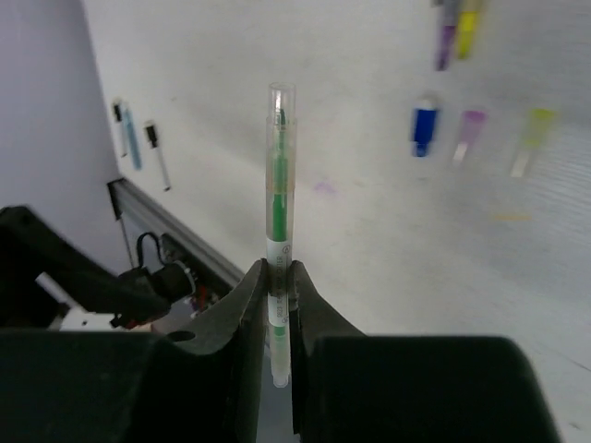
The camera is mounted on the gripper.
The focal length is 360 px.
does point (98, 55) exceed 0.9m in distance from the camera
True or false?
False.

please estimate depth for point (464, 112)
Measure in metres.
Point (464, 112) sits about 0.231m away.

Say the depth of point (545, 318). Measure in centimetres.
It's roughly 24.4cm from the lens.

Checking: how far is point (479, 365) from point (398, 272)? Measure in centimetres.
The distance is about 29.7cm.

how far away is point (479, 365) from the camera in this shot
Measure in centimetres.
The camera is 3.3cm from point (479, 365).

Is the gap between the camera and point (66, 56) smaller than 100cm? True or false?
True.

